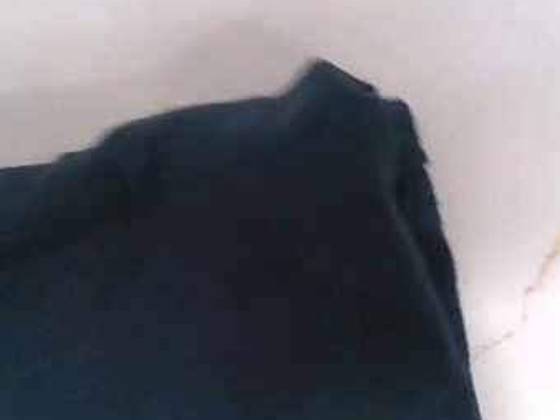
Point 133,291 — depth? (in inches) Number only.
6.1
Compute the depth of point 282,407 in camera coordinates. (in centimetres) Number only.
14.8
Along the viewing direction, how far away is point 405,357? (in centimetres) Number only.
14.5
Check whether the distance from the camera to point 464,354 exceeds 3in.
Yes
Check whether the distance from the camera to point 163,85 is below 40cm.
Yes
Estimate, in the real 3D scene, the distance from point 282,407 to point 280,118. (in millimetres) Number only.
66
